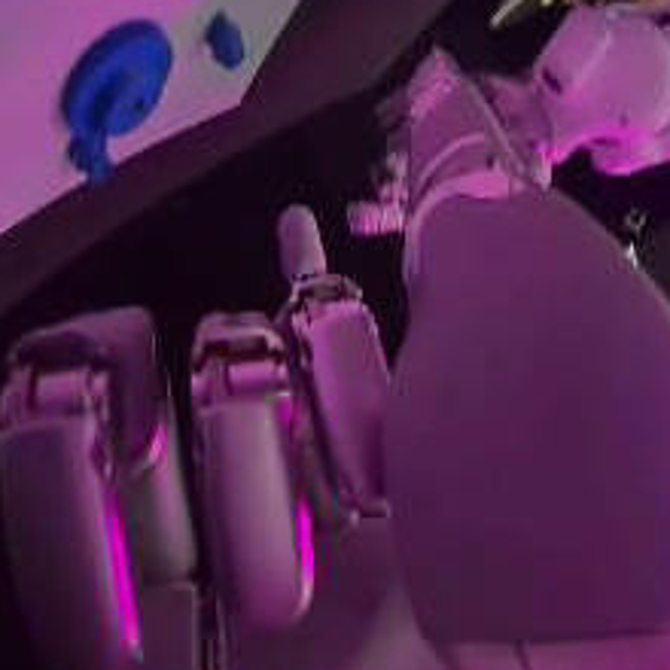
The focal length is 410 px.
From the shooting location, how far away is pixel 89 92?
0.540 ft

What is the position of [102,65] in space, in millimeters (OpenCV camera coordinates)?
(-112, -93, 159)

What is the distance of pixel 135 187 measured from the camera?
335 mm

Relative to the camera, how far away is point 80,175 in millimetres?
238

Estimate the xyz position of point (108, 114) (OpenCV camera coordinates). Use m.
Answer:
(-0.115, -0.081, 0.177)

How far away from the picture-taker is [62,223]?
0.271 meters

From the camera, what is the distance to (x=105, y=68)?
161 millimetres

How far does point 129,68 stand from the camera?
17.1 cm

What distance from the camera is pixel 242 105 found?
37.0 centimetres

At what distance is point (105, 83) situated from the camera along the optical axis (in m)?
0.168

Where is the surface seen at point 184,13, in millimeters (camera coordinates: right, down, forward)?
(-88, -133, 189)

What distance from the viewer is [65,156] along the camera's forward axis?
20.6 cm
